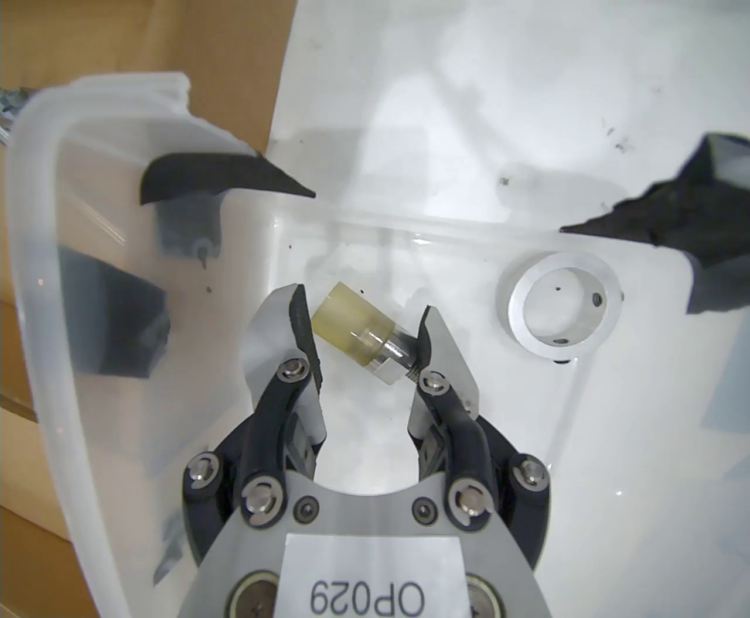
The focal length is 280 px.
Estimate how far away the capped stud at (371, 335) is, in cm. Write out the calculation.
True span ≈ 2.4 cm
Endpoints: (355, 360), (386, 315)
Apparent span = √((386 - 355)² + (360 - 315)²) = 55 px
Distance from the camera = focal length × true span / apparent span = 280 × 2.4 / 55 = 12.2 cm
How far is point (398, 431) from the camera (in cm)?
16.1
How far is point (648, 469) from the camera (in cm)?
14.9
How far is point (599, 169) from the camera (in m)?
0.122
